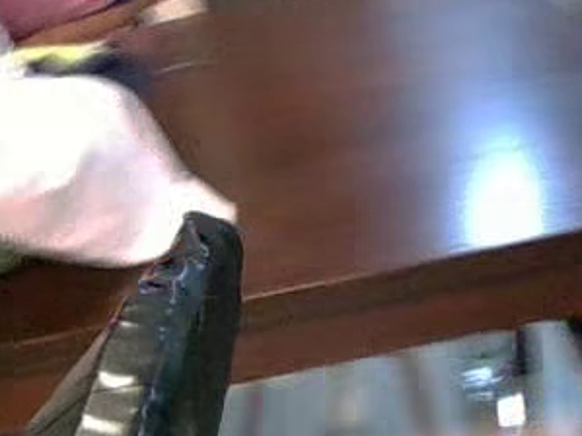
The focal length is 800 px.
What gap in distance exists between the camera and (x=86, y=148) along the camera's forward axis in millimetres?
511

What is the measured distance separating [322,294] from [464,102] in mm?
245

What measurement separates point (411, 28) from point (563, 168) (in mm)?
354

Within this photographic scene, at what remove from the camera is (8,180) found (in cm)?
47.3

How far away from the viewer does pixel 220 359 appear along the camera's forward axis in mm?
99

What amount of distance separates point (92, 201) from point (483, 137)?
0.947ft

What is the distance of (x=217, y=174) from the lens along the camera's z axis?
2.119 feet

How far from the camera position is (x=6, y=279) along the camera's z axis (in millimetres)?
572

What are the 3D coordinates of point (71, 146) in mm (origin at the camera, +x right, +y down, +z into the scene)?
(-138, -45, 503)

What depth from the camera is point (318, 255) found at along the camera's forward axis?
20.29 inches

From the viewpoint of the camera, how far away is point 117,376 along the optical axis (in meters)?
0.07

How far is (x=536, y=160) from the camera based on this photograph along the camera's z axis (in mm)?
546

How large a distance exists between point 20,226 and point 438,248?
0.26 meters

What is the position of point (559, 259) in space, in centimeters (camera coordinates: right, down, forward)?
(16.7, 2.6, 48.2)

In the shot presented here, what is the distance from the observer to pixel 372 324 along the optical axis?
508mm

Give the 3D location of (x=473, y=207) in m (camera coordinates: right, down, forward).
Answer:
(0.122, -0.007, 0.515)
